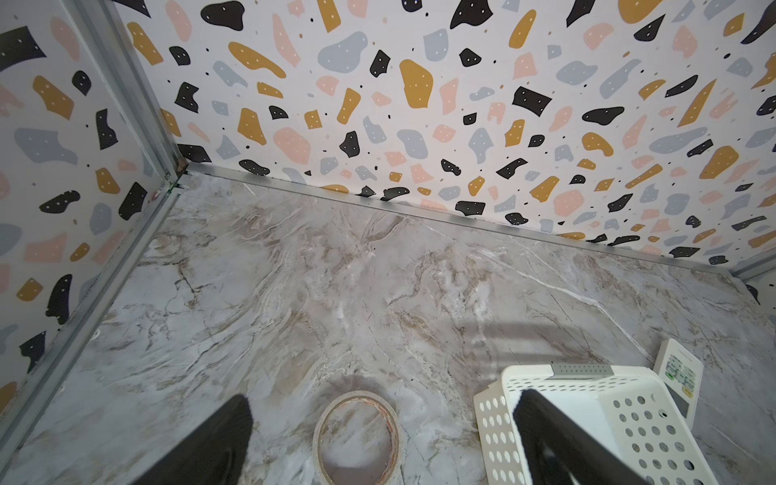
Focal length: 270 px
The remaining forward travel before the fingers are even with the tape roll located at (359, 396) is 0.141 m.
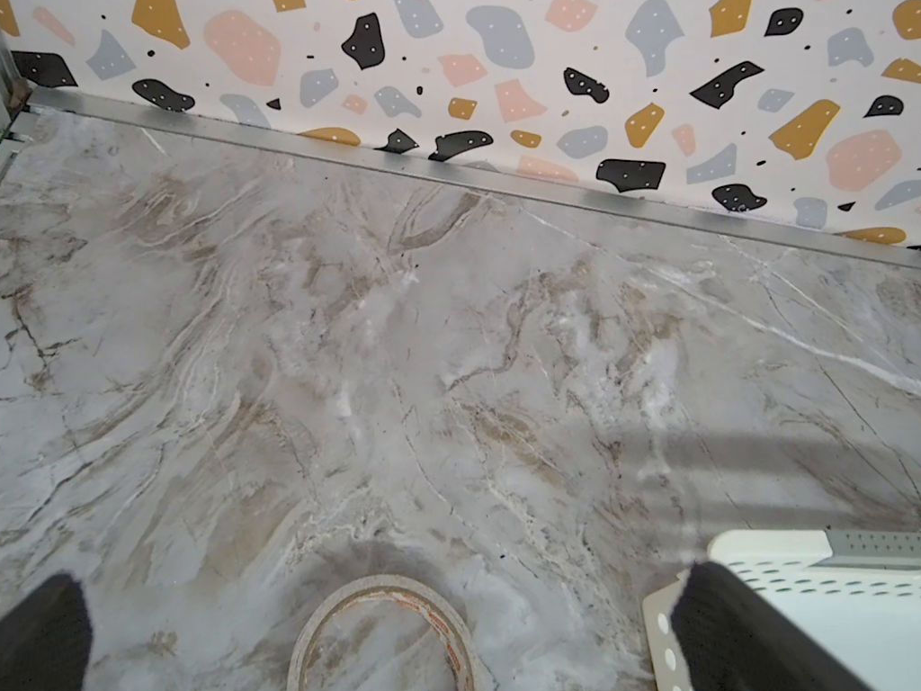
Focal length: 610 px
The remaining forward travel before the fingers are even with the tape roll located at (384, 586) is 0.141 m.
